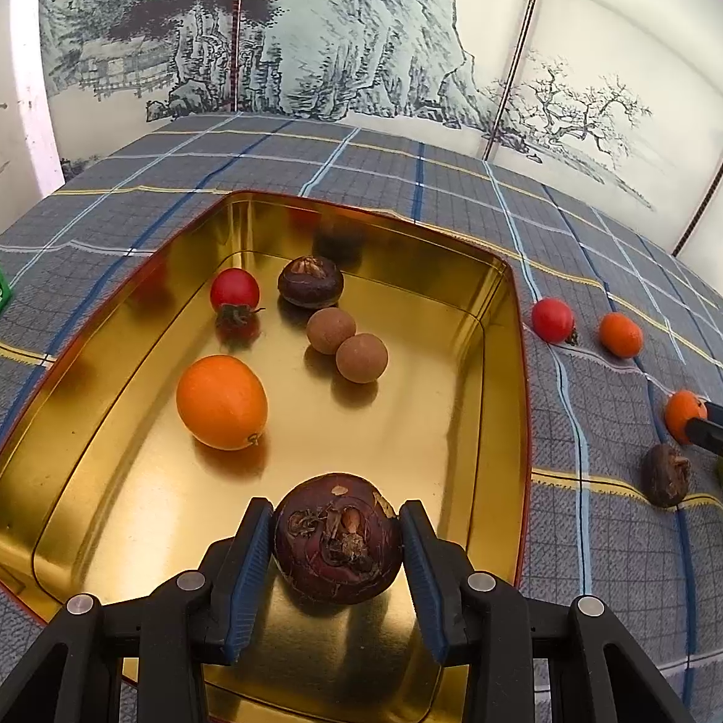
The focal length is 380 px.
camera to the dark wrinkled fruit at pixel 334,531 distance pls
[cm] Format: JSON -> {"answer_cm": 10.0}
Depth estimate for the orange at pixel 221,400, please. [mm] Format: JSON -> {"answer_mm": 138}
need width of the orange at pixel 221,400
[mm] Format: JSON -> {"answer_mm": 35}
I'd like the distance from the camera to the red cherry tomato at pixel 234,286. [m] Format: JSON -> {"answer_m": 0.185}
